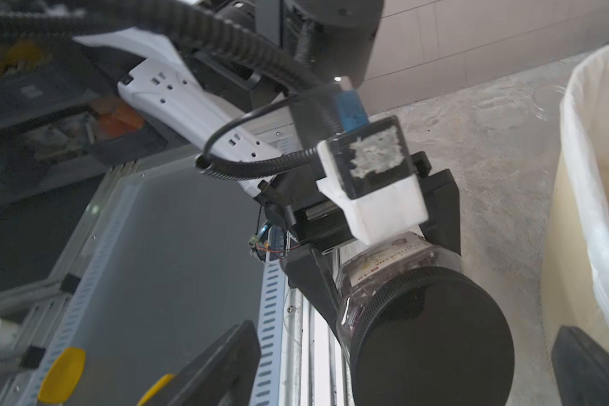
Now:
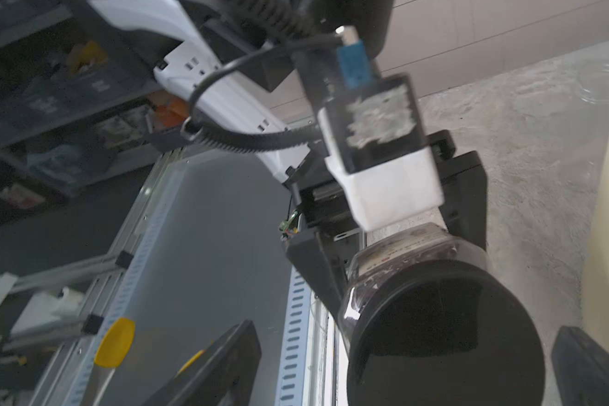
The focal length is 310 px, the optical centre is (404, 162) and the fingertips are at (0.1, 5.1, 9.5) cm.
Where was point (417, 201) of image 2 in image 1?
[407, 219]
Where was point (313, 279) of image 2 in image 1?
[310, 291]
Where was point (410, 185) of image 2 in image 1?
[402, 205]
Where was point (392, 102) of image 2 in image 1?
[386, 140]
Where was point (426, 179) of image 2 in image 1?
[414, 201]
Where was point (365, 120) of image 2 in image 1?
[364, 155]
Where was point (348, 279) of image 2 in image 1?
[337, 290]
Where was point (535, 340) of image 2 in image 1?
[508, 335]
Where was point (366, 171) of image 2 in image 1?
[365, 196]
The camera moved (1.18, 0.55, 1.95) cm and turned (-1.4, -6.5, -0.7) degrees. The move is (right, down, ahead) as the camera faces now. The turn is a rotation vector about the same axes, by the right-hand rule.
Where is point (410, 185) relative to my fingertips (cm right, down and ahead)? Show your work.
Match in image 1: (402, 205)
Lens distortion: small
Without the rotation = (402, 205) rotated by (1.4, 6.5, 0.7) degrees = (437, 198)
Disparity in x = 437 - 410 = 27 px
Pixels from centre = 437 - 404 = 33 px
Depth = (focal length * move right - pixels from centre * move ahead) / disparity = (310 * 1.18 - 33 * 1.95) / 27 = (365.8 - 64.35) / 27 = 301.45 / 27 = 11.2 cm
Right of the camera = (x - centre x) * depth / focal length = (410 - 404) * 11.2 / 310 = 0.2 cm
Down from the camera = (y - centre y) * depth / focal length = (185 - 162) * 11.2 / 310 = 0.8 cm
Offset = (right, down, depth) - fingertips = (0.2, 0.8, 11.2) - (0.1, 5.1, 9.5) = (0.1, -4.3, 1.7) cm
Between the fingers? no
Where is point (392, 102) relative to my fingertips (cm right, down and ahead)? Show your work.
Match in image 1: (386, 140)
Lens distortion: small
Without the rotation = (386, 140) rotated by (1.4, 6.5, 0.7) degrees = (422, 132)
Disparity in x = 422 - 392 = 30 px
Pixels from centre = 422 - 404 = 18 px
Depth = (focal length * move right - pixels from centre * move ahead) / disparity = (310 * 1.18 - 18 * 1.95) / 30 = (365.8 - 35.1) / 30 = 330.7 / 30 = 11.0 cm
Right of the camera = (x - centre x) * depth / focal length = (392 - 404) * 11.0 / 310 = -0.4 cm
Down from the camera = (y - centre y) * depth / focal length = (102 - 162) * 11.0 / 310 = -2.1 cm
Offset = (right, down, depth) - fingertips = (-0.4, -2.1, 11.0) - (0.1, 5.1, 9.5) = (-0.5, -7.2, 1.5) cm
Between the fingers? no
